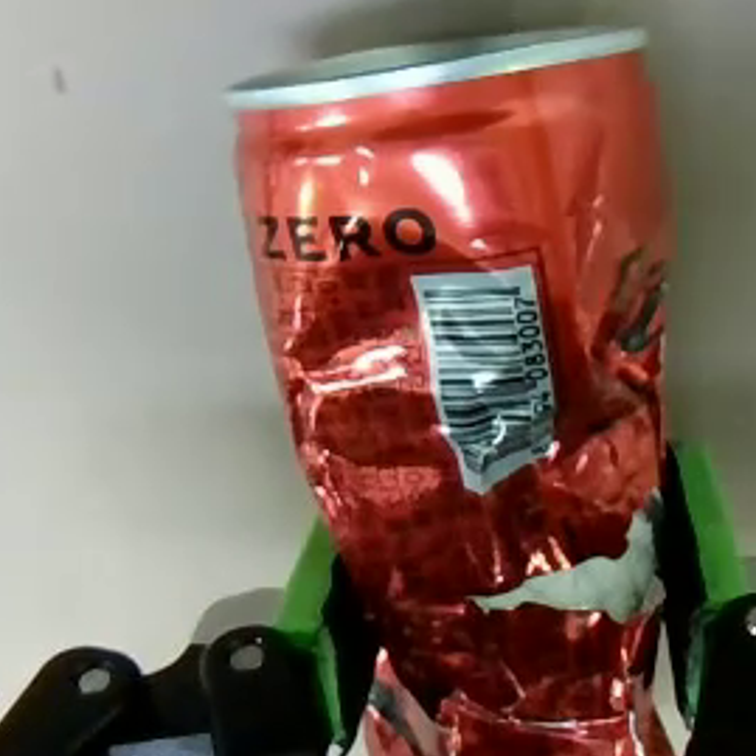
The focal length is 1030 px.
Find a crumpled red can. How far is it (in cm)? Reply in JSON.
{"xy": [473, 403], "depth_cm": 11.1}
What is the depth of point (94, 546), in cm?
17.8
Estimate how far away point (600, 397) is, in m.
0.114
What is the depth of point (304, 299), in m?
0.111
